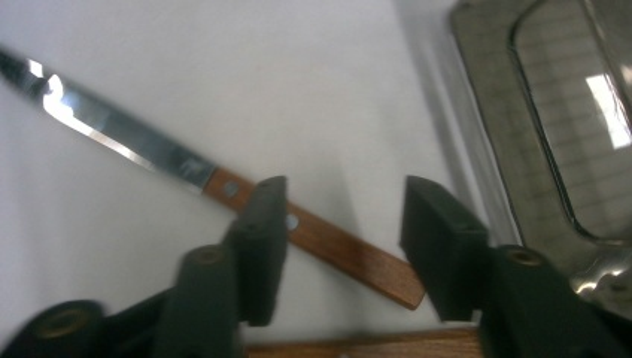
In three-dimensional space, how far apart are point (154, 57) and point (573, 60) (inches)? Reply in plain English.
From point (154, 57) to point (573, 60) it is 8.0 inches.
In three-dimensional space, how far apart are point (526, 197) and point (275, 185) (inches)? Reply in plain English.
From point (526, 197) to point (275, 185) it is 4.3 inches.
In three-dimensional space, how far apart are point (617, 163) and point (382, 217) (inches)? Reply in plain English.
From point (617, 163) to point (382, 217) it is 4.8 inches.
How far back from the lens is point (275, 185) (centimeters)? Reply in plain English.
Point (275, 185) sits 9.5 centimeters from the camera.
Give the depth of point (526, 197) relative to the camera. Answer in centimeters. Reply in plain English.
Point (526, 197) has a depth from the camera of 13.5 centimeters.
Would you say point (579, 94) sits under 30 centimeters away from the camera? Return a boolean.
True
